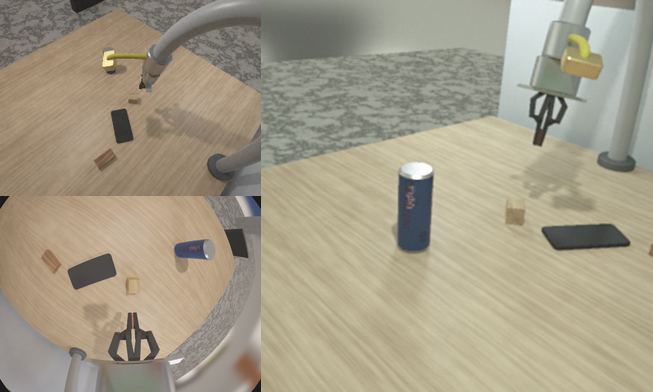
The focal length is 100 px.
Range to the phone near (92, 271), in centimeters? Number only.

25.7

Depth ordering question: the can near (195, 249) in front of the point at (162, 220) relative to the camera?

yes

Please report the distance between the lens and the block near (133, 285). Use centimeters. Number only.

26.3

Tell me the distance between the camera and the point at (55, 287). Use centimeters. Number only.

25.7

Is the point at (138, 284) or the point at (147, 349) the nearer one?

point at (138, 284)

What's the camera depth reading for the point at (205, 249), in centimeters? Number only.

15.6

